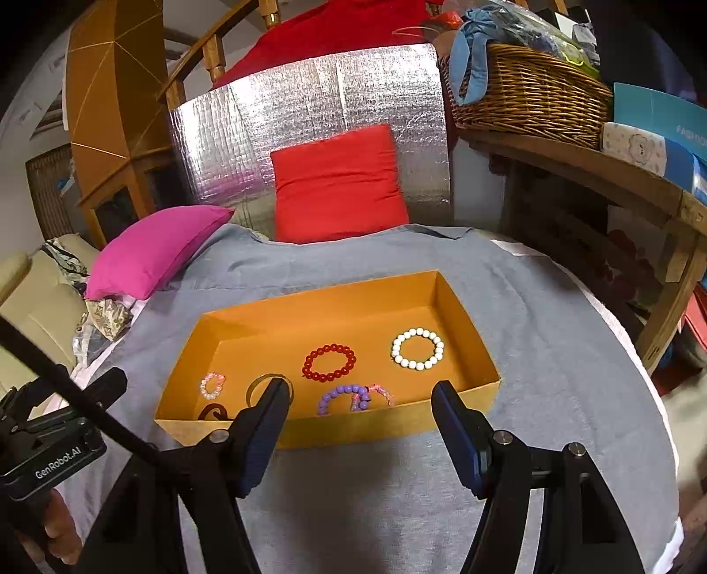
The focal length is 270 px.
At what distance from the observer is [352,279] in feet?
1.634

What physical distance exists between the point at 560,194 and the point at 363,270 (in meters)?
0.742

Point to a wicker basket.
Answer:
(526, 88)

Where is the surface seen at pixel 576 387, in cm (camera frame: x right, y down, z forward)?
(26.5, 9.2, 24.1)

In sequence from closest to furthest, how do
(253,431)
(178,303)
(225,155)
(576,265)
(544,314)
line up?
(253,431), (544,314), (178,303), (576,265), (225,155)

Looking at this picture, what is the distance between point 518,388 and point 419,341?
0.464 feet

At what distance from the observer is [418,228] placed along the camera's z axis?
0.652 meters

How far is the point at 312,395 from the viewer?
30.6 cm

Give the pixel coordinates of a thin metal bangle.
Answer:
(255, 384)

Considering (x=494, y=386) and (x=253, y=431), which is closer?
(x=253, y=431)

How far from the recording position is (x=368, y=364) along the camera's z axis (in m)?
0.331

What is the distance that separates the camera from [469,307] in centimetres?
38.5

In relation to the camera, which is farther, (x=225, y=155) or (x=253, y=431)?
(x=225, y=155)

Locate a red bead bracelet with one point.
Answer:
(329, 363)

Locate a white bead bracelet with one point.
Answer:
(418, 349)

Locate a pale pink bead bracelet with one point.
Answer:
[212, 385]

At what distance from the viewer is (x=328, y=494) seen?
21.2 centimetres

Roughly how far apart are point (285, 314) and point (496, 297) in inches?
12.76

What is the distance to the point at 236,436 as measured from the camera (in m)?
0.074

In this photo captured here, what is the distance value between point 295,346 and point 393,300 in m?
0.155

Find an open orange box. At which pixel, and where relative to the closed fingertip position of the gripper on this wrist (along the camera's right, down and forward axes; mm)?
(354, 428), offset (-5, 70, 100)

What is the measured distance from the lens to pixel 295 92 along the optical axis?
26.46 inches

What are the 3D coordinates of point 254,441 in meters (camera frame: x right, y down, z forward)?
(-0.033, 0.041, 0.074)
